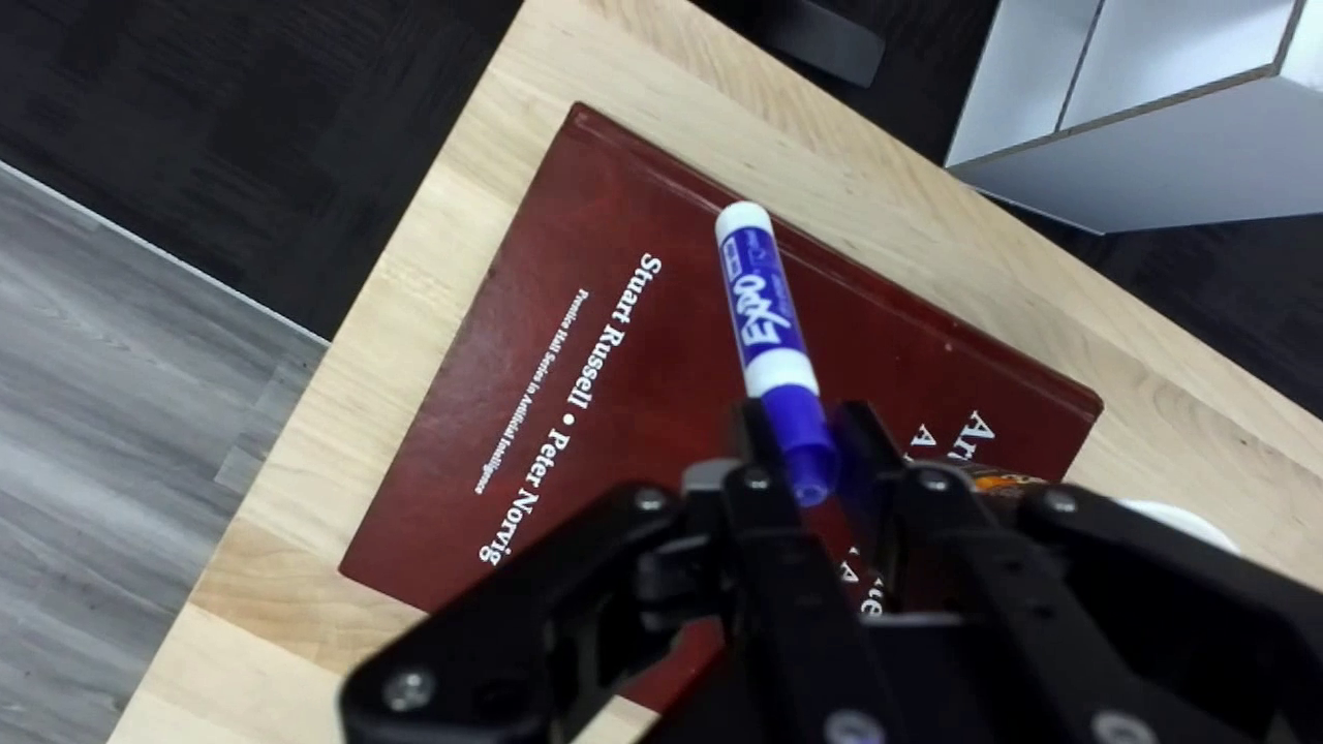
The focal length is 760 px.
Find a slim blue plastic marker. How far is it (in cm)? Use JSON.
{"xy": [778, 375], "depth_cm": 17.8}
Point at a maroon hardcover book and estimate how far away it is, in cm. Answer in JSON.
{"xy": [585, 391], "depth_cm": 28.7}
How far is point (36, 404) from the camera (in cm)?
113.4
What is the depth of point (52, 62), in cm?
107.2
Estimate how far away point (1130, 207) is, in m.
1.06
